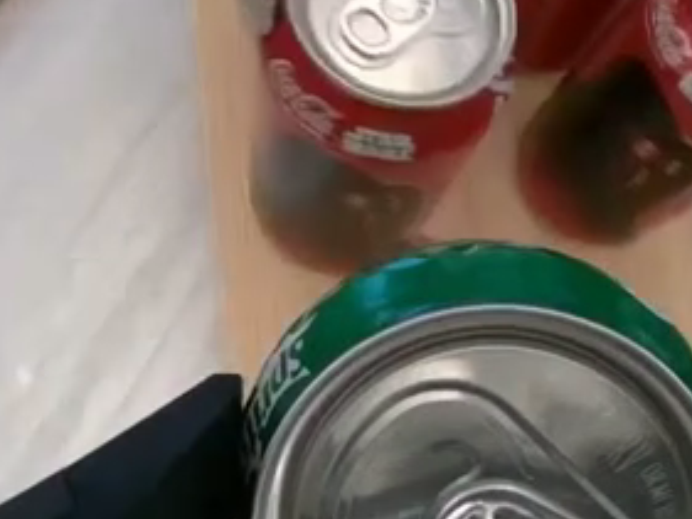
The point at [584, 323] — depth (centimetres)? It's roughly 8.4 cm from the lens.
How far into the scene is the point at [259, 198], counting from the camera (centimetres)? Approximately 27.0 cm.
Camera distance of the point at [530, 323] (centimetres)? The depth is 8.5 cm.
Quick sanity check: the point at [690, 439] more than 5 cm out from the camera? Yep
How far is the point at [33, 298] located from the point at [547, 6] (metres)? Around 0.291 m, point to point.
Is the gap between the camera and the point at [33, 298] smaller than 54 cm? Yep
